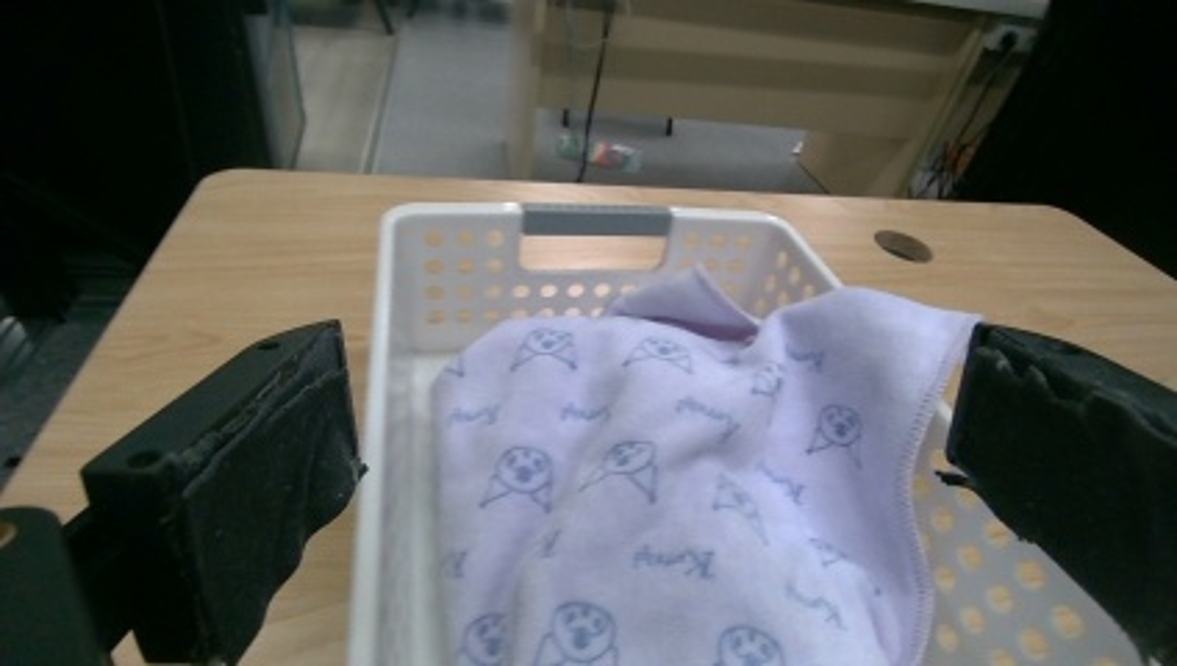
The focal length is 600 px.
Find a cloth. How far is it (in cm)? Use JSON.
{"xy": [681, 439], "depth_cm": 21.8}
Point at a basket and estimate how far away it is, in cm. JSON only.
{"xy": [1020, 617], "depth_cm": 19.9}
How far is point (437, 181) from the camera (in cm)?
47.7
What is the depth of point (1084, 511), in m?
0.070
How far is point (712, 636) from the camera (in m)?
0.182
